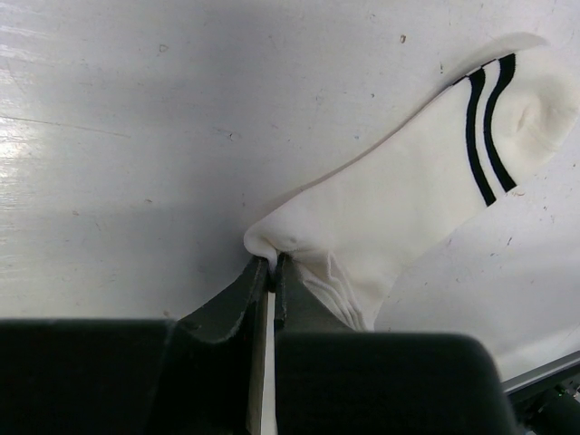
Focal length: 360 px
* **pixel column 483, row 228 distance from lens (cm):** 22
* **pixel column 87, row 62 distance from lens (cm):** 10
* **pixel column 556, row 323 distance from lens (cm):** 36
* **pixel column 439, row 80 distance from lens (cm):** 15
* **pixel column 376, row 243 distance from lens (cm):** 18
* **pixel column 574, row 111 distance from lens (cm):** 18
